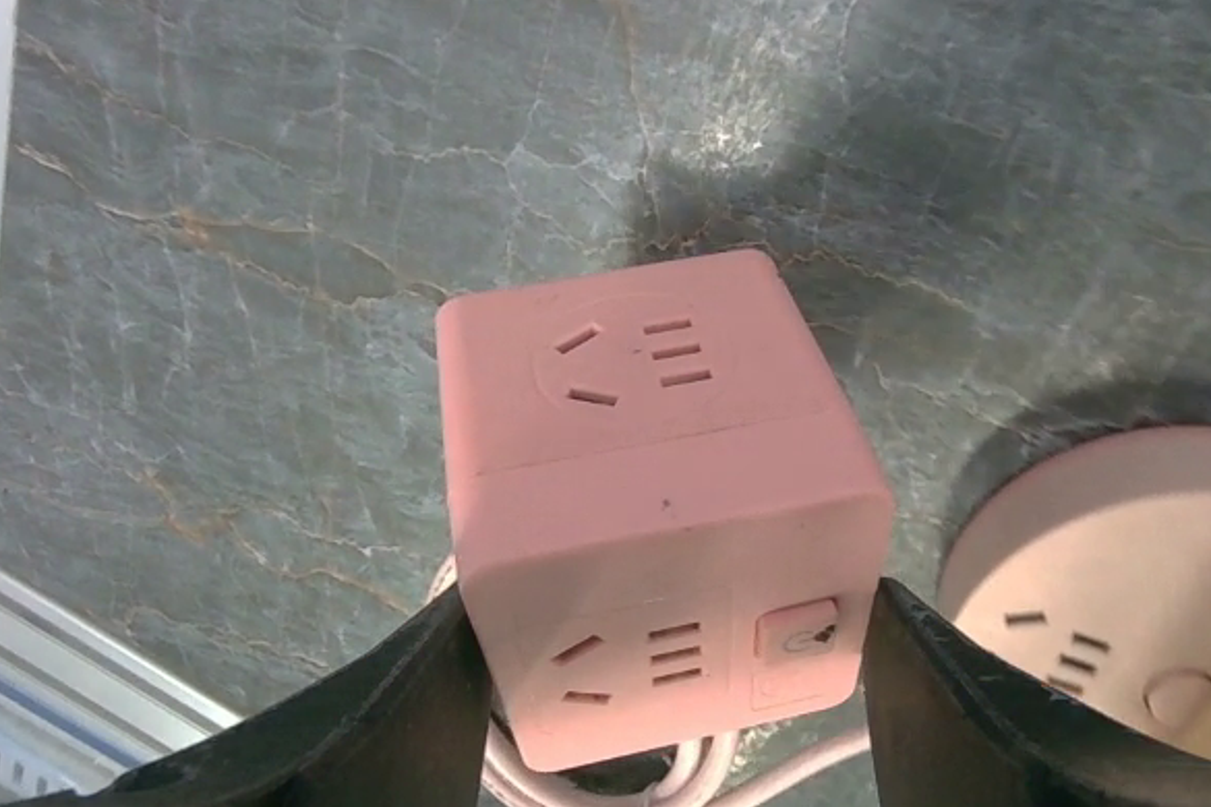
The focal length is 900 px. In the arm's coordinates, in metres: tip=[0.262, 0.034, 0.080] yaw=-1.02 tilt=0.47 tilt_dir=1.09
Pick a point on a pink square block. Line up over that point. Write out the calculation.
Pink square block: pixel (667, 489)
Going straight down, the gripper lands at: (679, 603)
Offset right in the picture ≈ 0.003 m
Offset up in the picture ≈ 0.032 m
Picture right, in the arm's axes = (cos(yaw), sin(yaw)) = (cos(-1.02), sin(-1.02)) = (0.523, -0.852)
Picture up, in the arm's axes = (-sin(yaw), cos(yaw)) = (0.852, 0.523)
Move = offset right × picture right + offset up × picture up = 0.003 × (0.523, -0.852) + 0.032 × (0.852, 0.523) = (0.029, 0.014) m
Goal = tip + move = (0.262, 0.034) + (0.029, 0.014) = (0.291, 0.048) m
Length of the move = √(0.029² + 0.014²) = 0.032 m
Lined up to begin with (within 0.02 m)? 0.032 ≥ 0.02, so no
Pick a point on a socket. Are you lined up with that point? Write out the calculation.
Socket: pixel (1178, 539)
Going straight down, the gripper lands at: (679, 603)
Offset right in the picture ≈ 0.085 m
Offset up in the picture ≈ -0.001 m
Picture right, in the arm's axes = (cos(yaw), sin(yaw)) = (cos(-1.02), sin(-1.02)) = (0.523, -0.852)
Picture up, in the arm's axes = (-sin(yaw), cos(yaw)) = (0.852, 0.523)
Move = offset right × picture right + offset up × picture up = 0.085 × (0.523, -0.852) + (-0.001) × (0.852, 0.523) = (0.044, -0.073) m
Goal = tip + move = (0.262, 0.034) + (0.044, -0.073) = (0.306, -0.039) m
Length of the move = √(0.044² + (-0.073)²) = 0.085 m
Lined up (within 0.02 m)? 0.085 ≥ 0.02, so no
